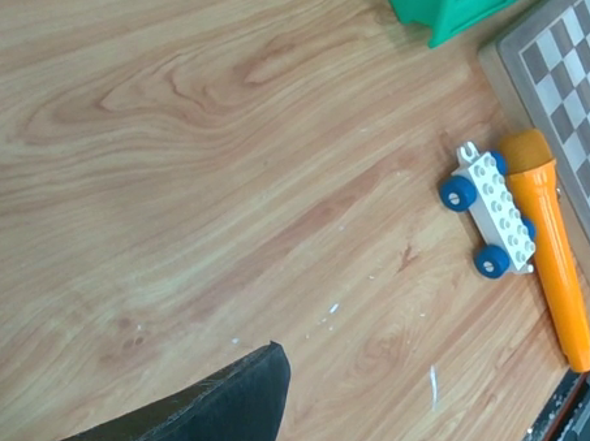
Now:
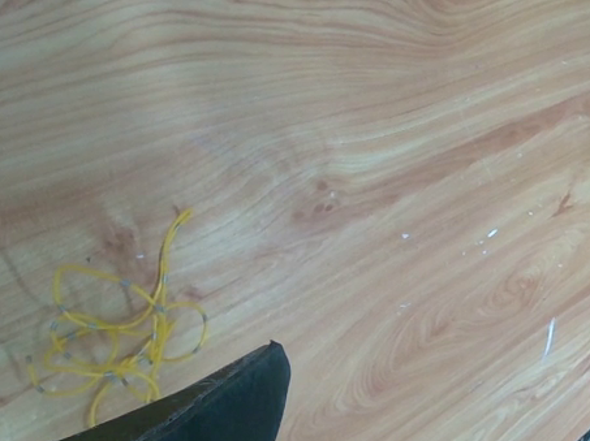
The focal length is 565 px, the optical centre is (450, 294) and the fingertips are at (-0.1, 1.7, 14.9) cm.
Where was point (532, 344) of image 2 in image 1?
[415, 397]
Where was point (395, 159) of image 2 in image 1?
[200, 274]
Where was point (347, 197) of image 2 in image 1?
[156, 325]
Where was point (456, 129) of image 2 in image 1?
[261, 226]
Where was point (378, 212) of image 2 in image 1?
[196, 328]
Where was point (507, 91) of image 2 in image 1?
[307, 175]
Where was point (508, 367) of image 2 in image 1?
[395, 427]
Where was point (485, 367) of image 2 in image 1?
[368, 435]
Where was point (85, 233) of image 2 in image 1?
out of view
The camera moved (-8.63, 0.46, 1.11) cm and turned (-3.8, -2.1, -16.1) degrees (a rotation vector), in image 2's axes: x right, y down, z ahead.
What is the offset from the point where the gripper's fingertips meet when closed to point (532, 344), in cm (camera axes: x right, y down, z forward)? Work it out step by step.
Same point in image 1: (415, 397)
Lens distortion: small
Corrected for the turn = (415, 397) rotated by (3.8, 2.1, 16.1) degrees = (414, 348)
Parallax in x = 414 - 532 = -118 px
Pixels from centre = 414 - 450 = -36 px
Depth = (focal length * move right - pixels from centre * move ahead) / parallax = (565 * (-8.63) - (-36) * 1.11) / (-118) = (-4875.95 - (-39.96)) / (-118) = -4835.99 / (-118) = 41.0 cm
Right of the camera = (x - centre x) * depth / focal length = (532 - 450) * 41.0 / 565 = 6.0 cm
Down from the camera = (y - centre y) * depth / focal length = (344 - 294) * 41.0 / 565 = 3.6 cm
From the fingertips = (right, down, depth) - fingertips = (6.0, 3.6, 41.0) - (-0.1, 1.7, 14.9) = (6.1, 1.9, 26.1) cm
If I closed now, would that point be between the fingertips? no
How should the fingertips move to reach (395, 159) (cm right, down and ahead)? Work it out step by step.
Same point in image 1: (200, 274)
Lens distortion: small
Corrected for the turn = (200, 274) rotated by (3.8, 2.1, 16.1) degrees = (242, 172)
Parallax in x = 242 - 395 = -153 px
Pixels from centre = 242 - 450 = -208 px
Depth = (focal length * move right - pixels from centre * move ahead) / parallax = (565 * (-8.63) - (-208) * 1.11) / (-153) = (-4875.95 - (-230.88)) / (-153) = -4645.07 / (-153) = 30.4 cm
Right of the camera = (x - centre x) * depth / focal length = (395 - 450) * 30.4 / 565 = -3.0 cm
Down from the camera = (y - centre y) * depth / focal length = (159 - 294) * 30.4 / 565 = -7.3 cm
From the fingertips = (right, down, depth) - fingertips = (-3.0, -7.3, 30.4) - (-0.1, 1.7, 14.9) = (-2.9, -9.0, 15.5) cm
If I closed now, would that point be between the fingertips? no
